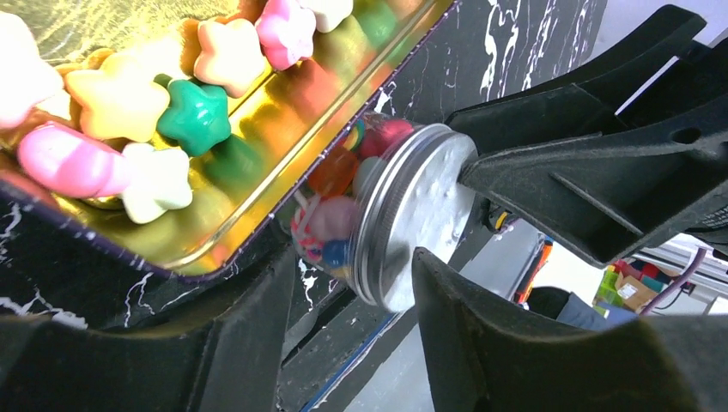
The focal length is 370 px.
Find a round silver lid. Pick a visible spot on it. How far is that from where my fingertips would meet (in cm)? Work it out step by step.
Where the fingertips would meet: pixel (351, 254), depth ≈ 14.9 cm
Round silver lid: pixel (418, 203), depth ≈ 14.0 cm
Ahead = object depth - fingertip depth = 14.0 - 14.9 = -0.9 cm
Right of the fingertips ≈ 2.5 cm
Down from the fingertips ≈ -2.0 cm
Distance = sqrt(ahead^2 + right^2 + down^2) = sqrt((-0.9)^2 + 2.5^2 + (-2.0)^2) = 3.3 cm
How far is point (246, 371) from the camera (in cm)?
9.0
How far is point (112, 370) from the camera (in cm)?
4.6
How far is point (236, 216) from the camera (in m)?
0.101
